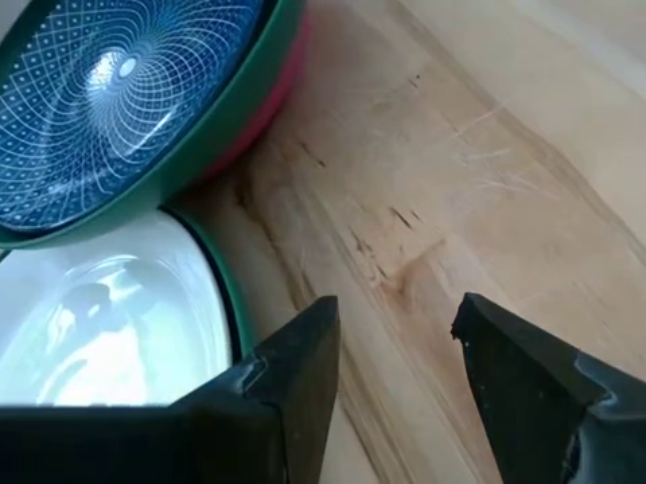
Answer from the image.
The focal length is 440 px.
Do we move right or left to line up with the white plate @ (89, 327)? Left.
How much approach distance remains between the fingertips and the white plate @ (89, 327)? 0.115 meters.
